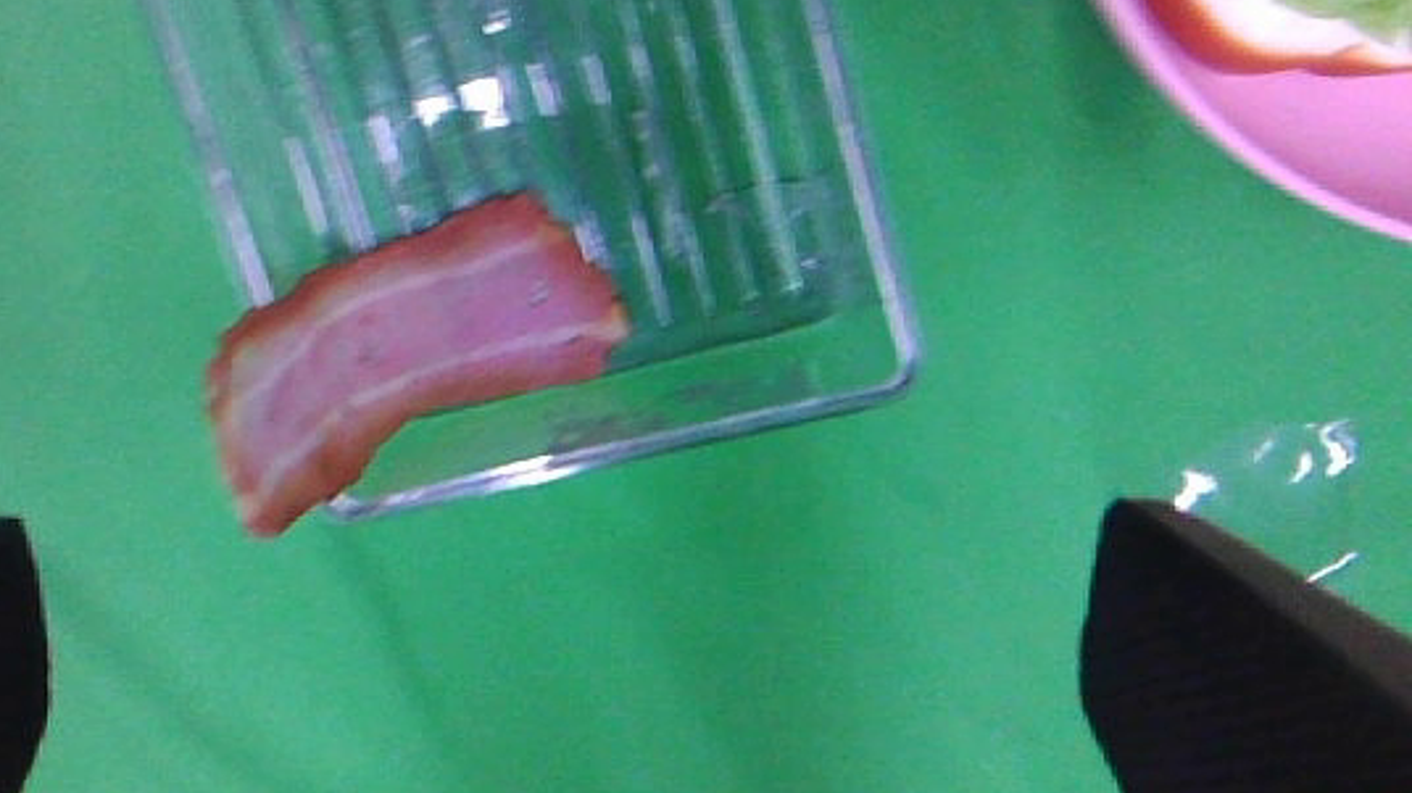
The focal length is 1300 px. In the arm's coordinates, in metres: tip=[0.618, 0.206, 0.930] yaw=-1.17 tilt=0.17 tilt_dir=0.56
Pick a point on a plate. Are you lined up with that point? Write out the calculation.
Plate: pixel (1326, 138)
Going straight down, the gripper lands at: (570, 236)
Error right in the picture ~ 0.166 m
Error up in the picture ~ 0.028 m
Picture right, in the arm's axes = (cos(yaw), sin(yaw)) = (cos(-1.17), sin(-1.17)) = (0.390, -0.921)
Picture up, in the arm's axes = (-sin(yaw), cos(yaw)) = (0.921, 0.390)
Move = error right * picture right + error up * picture up = 0.166 * (0.390, -0.921) + 0.028 * (0.921, 0.390) = (0.091, -0.142) m
New position = tip + move = (0.618, 0.206) + (0.091, -0.142) = (0.709, 0.064) m
Length of the move = sqrt(0.091**2 + (-0.142)**2) = 0.169 m
Lined up (within 0.02 m)? 0.169 >= 0.02, so no
